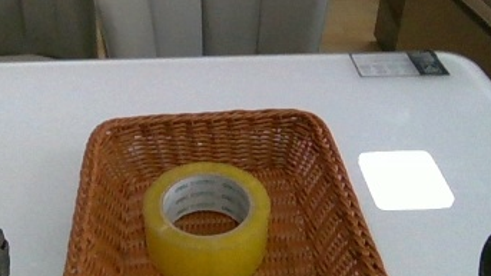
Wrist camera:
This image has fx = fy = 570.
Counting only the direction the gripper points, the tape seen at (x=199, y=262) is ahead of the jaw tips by 27 cm.
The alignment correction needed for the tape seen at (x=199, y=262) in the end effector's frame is 1 cm to the left and 27 cm down.
